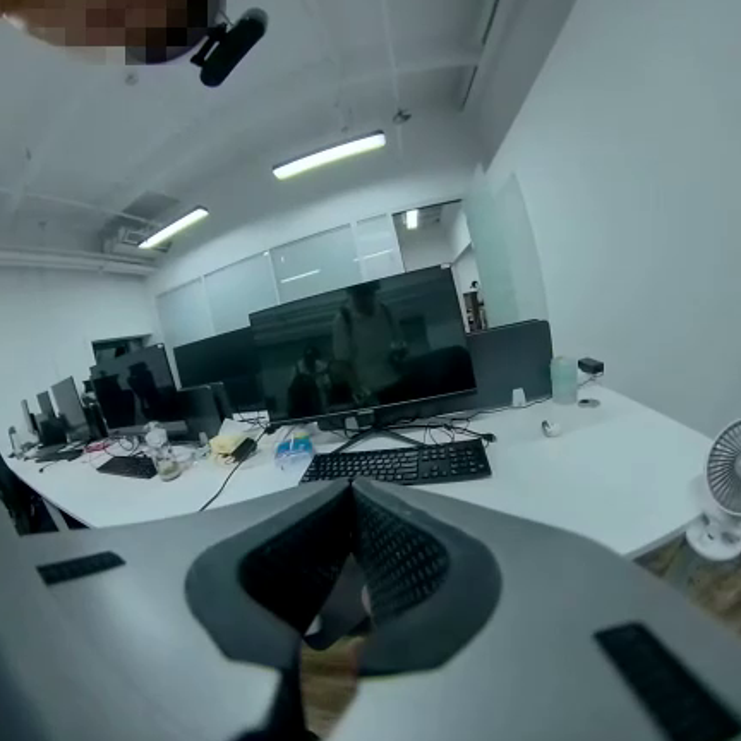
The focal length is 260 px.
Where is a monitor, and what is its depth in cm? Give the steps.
Location: (374, 345)
Edges: (262, 366), (464, 328)
Size in pixels = √((464 − 262)² + (366 − 328)²) = 206 px
Real size ≈ 59.2 cm
Distance = focal length × real size / size in pixels = 260 × 59.2 / 206 = 74.7 cm
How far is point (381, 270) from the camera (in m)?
2.997
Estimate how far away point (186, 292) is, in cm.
349.0
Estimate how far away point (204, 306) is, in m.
3.466
